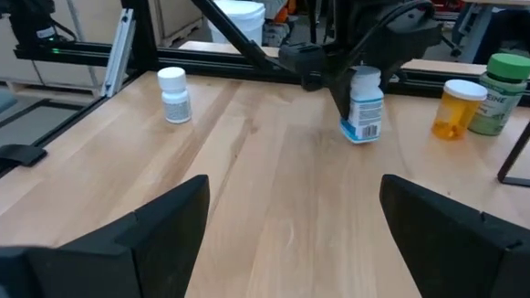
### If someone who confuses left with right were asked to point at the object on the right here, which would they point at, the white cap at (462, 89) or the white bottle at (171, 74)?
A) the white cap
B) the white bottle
B) the white bottle

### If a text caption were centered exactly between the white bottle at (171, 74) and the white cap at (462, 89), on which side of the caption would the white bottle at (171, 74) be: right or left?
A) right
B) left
B) left

